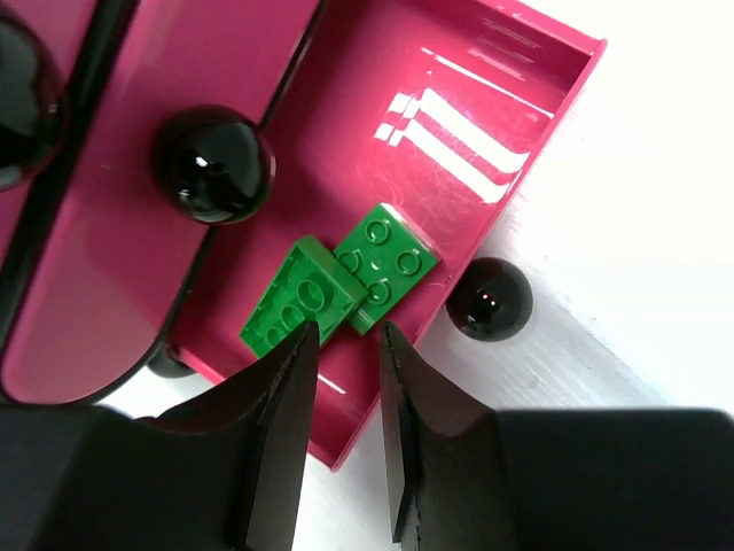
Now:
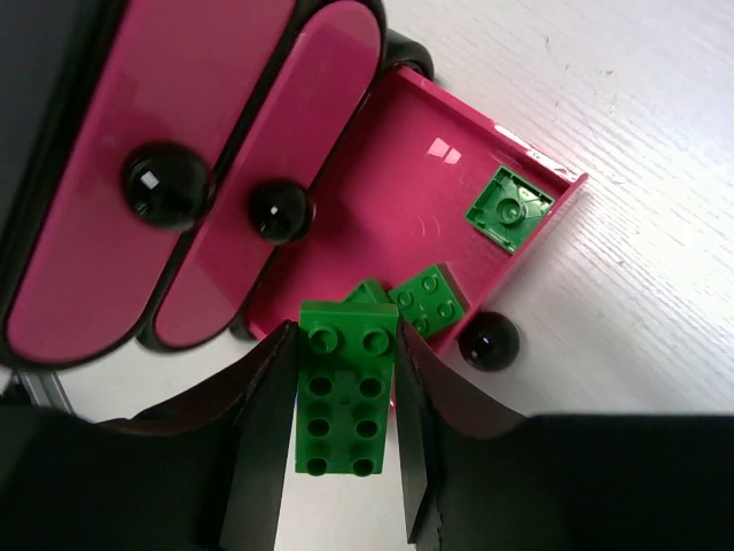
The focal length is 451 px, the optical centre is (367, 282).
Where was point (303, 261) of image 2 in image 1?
[250, 249]
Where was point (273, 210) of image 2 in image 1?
[201, 163]
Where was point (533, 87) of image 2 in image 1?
out of view
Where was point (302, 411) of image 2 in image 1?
moved
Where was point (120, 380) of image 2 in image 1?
hidden
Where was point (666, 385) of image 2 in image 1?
out of view
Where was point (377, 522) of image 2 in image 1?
out of view
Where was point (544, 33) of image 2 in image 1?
out of view
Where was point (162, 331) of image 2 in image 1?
[25, 387]
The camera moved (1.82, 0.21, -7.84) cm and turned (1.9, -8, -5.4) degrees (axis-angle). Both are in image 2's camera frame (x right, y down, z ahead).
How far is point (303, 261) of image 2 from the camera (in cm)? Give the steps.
Same point in image 1: (250, 249)
Lens distortion: small
Corrected for the turn = (250, 249) rotated by (-1.9, 8, 5.4) degrees = (318, 257)
Parallax in x = 318 − 303 = 15 px
Pixels from centre = 318 − 367 = -49 px
Depth = (focal length × move right − pixels from centre × move ahead) ÷ parallax = (451 × 1.82 − (-49) × (-7.84)) ÷ 15 = (820.82 − 384.16) ÷ 15 = 436.66 ÷ 15 = 29.1 cm
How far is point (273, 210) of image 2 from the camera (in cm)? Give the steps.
Same point in image 1: (201, 163)
Lens distortion: small
Corrected for the turn = (201, 163) rotated by (-1.9, 8, 5.4) degrees = (281, 172)
Parallax in y = 172 − 210 = -38 px
Pixels from centre = 172 − 282 = -110 px
Depth = (focal length × move down − pixels from centre × move ahead) ÷ parallax = (451 × 0.21 − (-110) × (-7.84)) ÷ (-38) = (94.71 − 862.4) ÷ (-38) = -767.69 ÷ (-38) = 20.2 cm
